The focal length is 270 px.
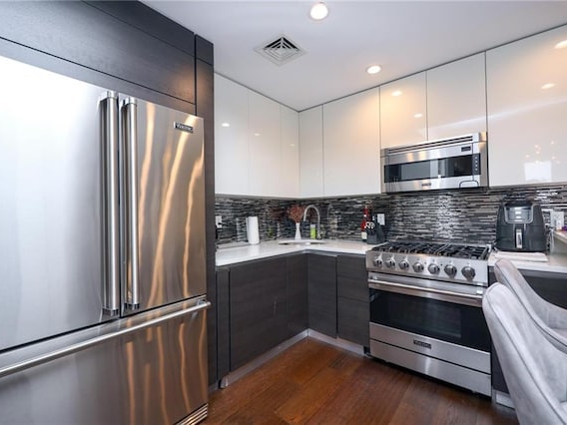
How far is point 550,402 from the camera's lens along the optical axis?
633 mm

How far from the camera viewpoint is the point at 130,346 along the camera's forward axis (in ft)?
4.14

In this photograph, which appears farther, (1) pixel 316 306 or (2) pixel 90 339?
(1) pixel 316 306

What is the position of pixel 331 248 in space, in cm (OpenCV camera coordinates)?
(42, 32, 240)

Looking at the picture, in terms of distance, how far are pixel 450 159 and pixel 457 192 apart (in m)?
0.43

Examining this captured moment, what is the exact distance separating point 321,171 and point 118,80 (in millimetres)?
1979

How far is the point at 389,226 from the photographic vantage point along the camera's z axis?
2.75 meters

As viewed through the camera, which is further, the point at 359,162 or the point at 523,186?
the point at 359,162

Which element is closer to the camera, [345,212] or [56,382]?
[56,382]

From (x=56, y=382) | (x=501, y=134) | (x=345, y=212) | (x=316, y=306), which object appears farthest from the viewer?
(x=345, y=212)

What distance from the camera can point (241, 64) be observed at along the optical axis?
2.08 m

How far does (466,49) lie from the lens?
197cm

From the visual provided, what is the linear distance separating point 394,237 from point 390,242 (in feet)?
0.71

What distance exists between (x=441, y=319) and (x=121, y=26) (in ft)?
8.47

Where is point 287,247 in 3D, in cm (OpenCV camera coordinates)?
(4, 32, 244)

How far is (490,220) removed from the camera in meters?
2.23

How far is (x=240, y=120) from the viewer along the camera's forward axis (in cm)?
236

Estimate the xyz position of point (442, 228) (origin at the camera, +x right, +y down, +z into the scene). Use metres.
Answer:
(1.42, 0.15, 2.45)

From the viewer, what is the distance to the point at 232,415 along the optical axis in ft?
5.30

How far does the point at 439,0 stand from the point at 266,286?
2.08m

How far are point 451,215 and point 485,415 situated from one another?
1.43 m

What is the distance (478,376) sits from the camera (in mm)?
1721

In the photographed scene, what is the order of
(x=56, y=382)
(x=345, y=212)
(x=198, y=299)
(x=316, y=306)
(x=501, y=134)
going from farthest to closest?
1. (x=345, y=212)
2. (x=316, y=306)
3. (x=501, y=134)
4. (x=198, y=299)
5. (x=56, y=382)
